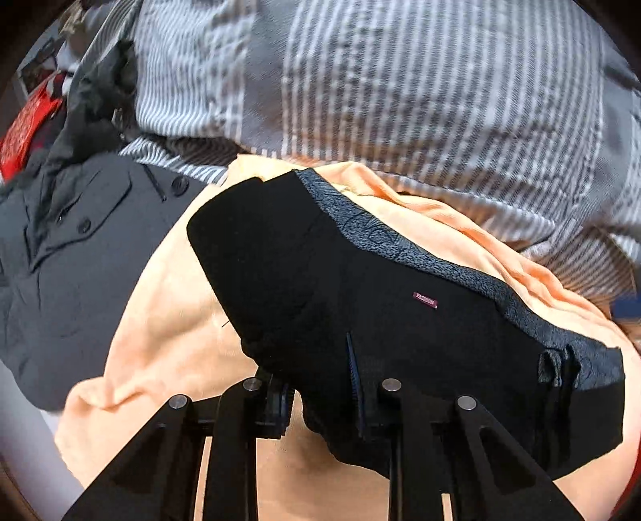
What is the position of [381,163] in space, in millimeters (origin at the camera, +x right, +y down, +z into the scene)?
(62, -113, 243)

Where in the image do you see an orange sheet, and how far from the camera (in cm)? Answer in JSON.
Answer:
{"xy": [168, 320], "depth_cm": 16.2}

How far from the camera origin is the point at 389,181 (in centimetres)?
25.1

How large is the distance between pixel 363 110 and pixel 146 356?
0.942ft

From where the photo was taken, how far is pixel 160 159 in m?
0.294

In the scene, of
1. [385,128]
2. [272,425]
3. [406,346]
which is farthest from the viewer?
[385,128]

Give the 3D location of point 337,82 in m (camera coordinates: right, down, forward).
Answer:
(0.014, -0.180, 0.190)

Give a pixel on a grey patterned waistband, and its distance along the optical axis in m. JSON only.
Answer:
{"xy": [400, 249], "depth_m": 0.186}

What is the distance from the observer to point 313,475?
13.2cm

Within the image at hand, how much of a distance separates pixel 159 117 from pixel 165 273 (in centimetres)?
26.9

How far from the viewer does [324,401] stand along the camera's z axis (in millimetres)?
90

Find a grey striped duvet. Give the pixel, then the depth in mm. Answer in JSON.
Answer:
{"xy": [400, 100], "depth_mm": 183}

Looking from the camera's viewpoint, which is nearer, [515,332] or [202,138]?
[515,332]

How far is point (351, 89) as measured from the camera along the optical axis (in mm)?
193

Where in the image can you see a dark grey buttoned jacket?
(67,249)

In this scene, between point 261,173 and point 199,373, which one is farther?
point 261,173

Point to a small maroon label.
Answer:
(424,299)

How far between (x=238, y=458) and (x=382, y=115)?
10.23 inches

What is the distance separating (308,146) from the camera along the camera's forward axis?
0.830 feet

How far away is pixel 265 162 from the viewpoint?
26.2cm

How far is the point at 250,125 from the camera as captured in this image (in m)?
0.243

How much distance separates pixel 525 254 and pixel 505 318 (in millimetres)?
107
